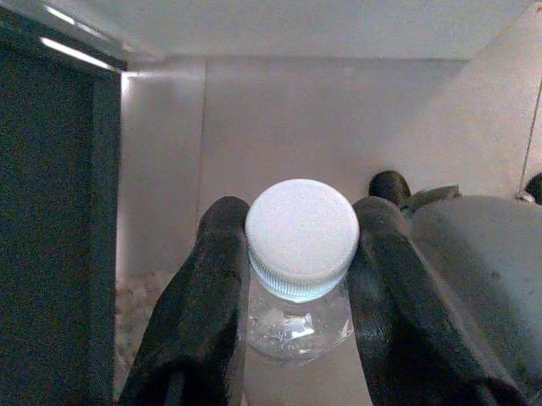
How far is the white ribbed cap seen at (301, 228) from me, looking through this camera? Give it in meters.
0.084 m.

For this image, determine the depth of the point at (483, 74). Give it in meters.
0.569 m.

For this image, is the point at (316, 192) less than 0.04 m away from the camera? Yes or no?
No.

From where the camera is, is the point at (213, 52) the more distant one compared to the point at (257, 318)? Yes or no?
Yes.

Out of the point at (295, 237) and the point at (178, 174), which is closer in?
The point at (295, 237).

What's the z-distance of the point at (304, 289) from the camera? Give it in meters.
0.081 m.

